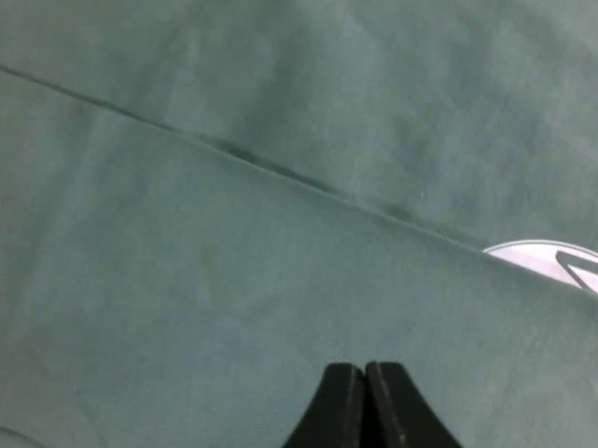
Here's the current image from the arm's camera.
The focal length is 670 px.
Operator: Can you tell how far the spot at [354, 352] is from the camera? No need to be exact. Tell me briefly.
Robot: Measured from the camera, the spot at [354, 352] is 20cm away.
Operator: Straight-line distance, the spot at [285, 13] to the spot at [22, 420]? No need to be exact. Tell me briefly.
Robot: The actual distance between the spot at [285, 13] and the spot at [22, 420] is close to 15cm.
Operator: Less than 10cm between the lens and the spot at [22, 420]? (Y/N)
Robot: N
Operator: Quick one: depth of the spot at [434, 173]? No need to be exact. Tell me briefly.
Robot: From where the picture was taken, the spot at [434, 173] is about 21cm away.
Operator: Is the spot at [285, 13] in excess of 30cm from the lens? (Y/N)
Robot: N
